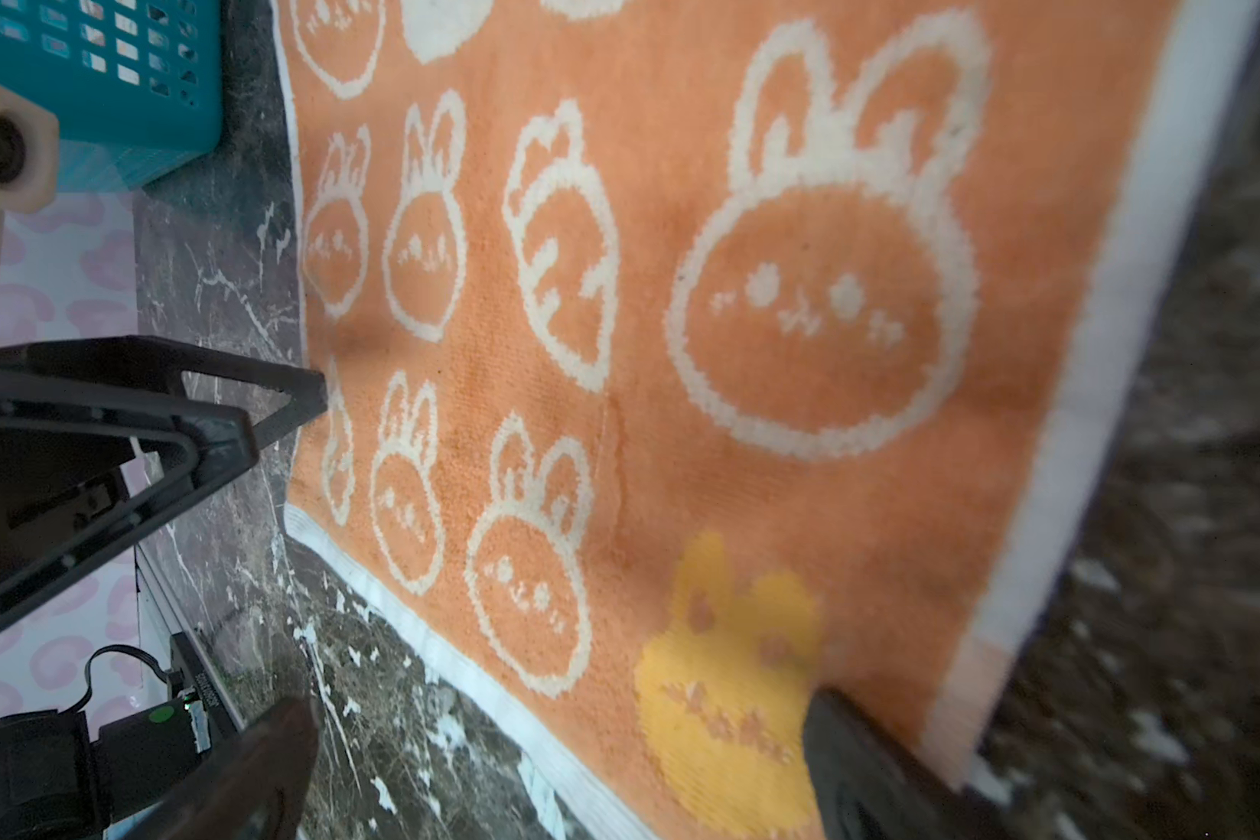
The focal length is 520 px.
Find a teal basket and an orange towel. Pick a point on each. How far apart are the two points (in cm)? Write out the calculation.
Teal basket: at (100, 40), depth ≈ 24.4 cm
Orange towel: at (717, 235), depth ≈ 10.2 cm
Difference across the image ≈ 28.5 cm
Depth difference = 24.4 - 10.2 = 14.2 cm
Total distance = √(difference across the image² + depth difference²) = √(28.5² + 14.2²) = 31.8 cm
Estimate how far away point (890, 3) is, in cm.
8.1
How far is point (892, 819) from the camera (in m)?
0.07
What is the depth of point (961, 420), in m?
0.08
